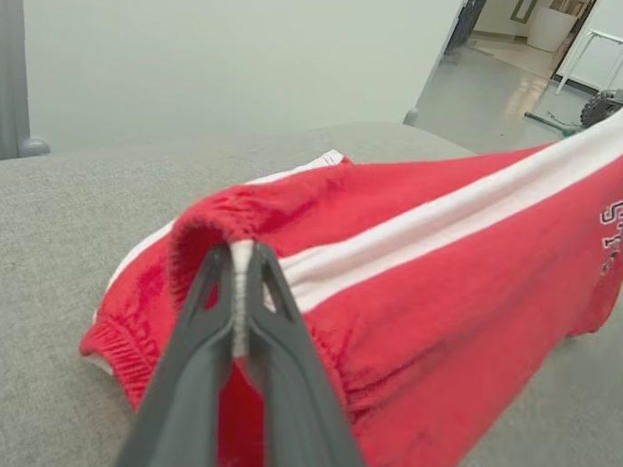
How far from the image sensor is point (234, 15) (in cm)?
68.9

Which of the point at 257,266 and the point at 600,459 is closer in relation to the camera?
the point at 257,266

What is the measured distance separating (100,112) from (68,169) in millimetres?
349

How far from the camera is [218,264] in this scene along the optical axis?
93 millimetres

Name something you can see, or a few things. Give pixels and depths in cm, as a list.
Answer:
- shorts (459, 284): 14.3 cm

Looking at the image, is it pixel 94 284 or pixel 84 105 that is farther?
pixel 84 105

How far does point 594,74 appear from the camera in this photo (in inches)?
133.92

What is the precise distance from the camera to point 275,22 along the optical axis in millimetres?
753

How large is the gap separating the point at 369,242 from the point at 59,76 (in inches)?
23.35

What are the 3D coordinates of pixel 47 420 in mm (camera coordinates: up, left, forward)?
(-76, 104, 159)

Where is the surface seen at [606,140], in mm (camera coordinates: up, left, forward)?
(50, -154, 262)

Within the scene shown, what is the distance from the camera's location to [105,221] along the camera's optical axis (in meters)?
0.267

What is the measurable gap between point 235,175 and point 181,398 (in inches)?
12.67

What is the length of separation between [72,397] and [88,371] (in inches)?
0.56

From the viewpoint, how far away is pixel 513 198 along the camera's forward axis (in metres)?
0.184

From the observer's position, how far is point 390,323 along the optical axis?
12.4 cm

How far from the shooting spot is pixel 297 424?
62 mm
